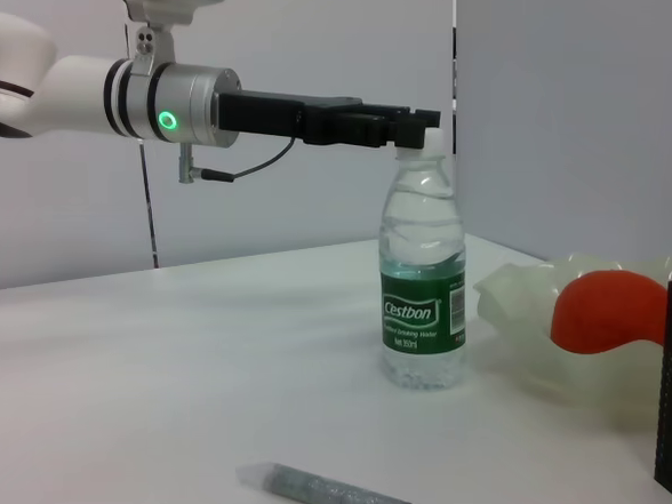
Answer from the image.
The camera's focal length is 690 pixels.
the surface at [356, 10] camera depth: 85 cm
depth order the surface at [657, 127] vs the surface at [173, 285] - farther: the surface at [173, 285]
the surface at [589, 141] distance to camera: 70 cm
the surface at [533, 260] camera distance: 79 cm
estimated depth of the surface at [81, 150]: 80 cm
